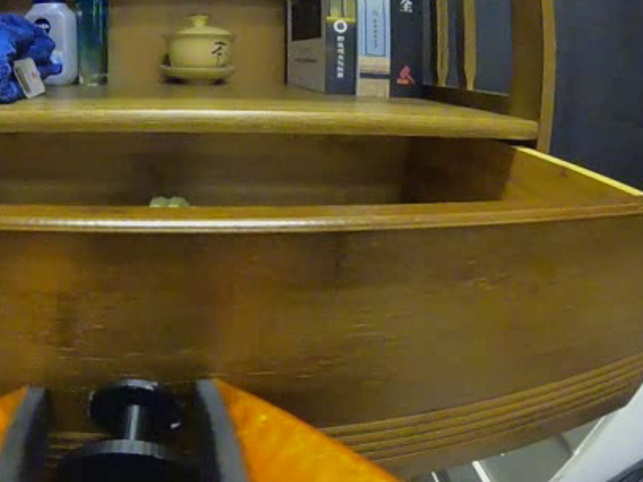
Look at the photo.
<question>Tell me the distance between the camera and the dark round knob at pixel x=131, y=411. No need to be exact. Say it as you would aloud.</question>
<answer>fourteen centimetres</answer>
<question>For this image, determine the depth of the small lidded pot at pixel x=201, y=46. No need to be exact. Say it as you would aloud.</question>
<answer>fifty-one centimetres</answer>
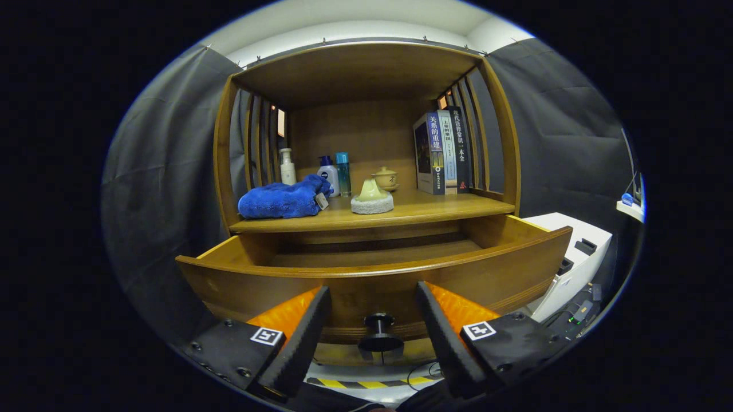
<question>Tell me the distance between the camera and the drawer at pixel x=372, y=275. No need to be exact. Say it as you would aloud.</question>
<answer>fourteen centimetres</answer>
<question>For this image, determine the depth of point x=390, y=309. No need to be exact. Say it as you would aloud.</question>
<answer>fourteen centimetres</answer>
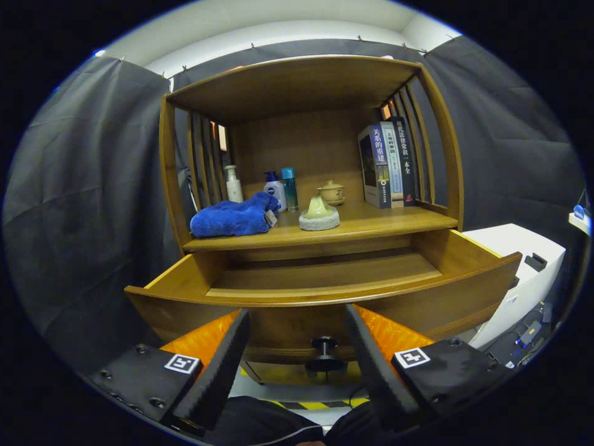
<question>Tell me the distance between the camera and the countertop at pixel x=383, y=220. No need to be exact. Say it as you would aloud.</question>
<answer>thirty-seven centimetres</answer>
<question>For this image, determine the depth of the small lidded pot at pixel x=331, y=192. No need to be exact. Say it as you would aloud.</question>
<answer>fifty-eight centimetres</answer>
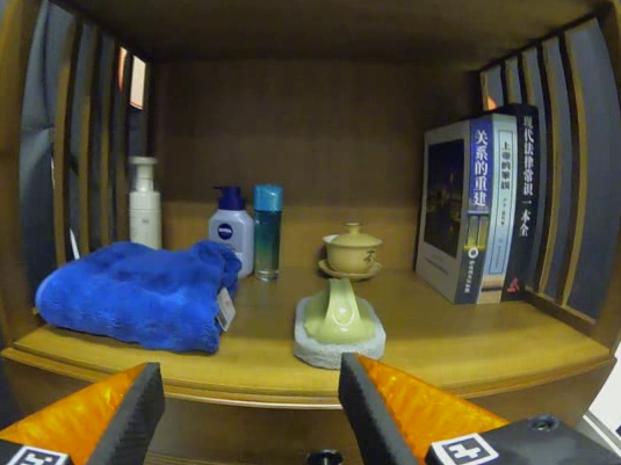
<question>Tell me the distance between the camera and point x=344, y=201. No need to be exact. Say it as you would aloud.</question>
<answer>fifty-nine centimetres</answer>
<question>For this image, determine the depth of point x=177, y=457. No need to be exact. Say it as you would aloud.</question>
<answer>twenty-four centimetres</answer>
